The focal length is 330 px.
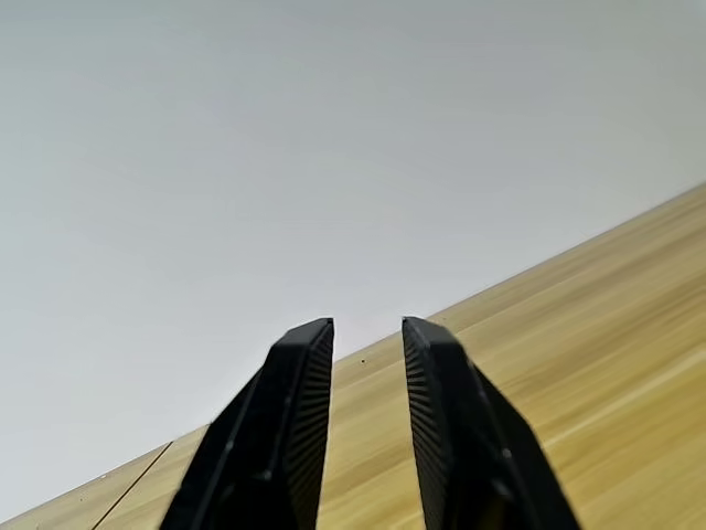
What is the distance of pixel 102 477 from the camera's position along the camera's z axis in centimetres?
56.1

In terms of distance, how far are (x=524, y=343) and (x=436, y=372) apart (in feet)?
1.295

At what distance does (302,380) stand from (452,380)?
2.9cm

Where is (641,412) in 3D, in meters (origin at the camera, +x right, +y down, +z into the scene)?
(0.219, 0.096, 0.256)

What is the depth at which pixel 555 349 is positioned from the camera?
37.5 centimetres

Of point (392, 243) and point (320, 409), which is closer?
point (320, 409)

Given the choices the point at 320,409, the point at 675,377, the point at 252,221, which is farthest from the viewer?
the point at 252,221

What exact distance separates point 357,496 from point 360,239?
1.171 feet

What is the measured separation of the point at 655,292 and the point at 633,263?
10.4 cm

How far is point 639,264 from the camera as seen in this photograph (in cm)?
47.7

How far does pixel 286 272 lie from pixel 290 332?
1.502ft

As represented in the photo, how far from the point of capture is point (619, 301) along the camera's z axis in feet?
1.356

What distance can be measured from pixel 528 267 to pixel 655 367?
1.075 feet

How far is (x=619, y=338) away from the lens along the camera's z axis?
0.352 meters

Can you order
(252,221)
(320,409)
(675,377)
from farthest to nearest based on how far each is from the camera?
1. (252,221)
2. (675,377)
3. (320,409)

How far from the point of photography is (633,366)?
0.307 meters

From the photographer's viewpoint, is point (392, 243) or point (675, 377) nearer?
point (675, 377)

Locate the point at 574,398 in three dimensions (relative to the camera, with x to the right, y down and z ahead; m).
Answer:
(0.194, 0.099, 0.300)

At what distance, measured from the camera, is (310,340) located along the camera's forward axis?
7.5 centimetres

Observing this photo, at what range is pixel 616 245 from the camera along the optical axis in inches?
22.26

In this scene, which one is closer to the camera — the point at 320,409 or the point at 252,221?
the point at 320,409

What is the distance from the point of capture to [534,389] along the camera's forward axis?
327 millimetres

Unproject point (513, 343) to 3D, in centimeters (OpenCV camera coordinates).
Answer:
(19.6, 7.0, 41.8)
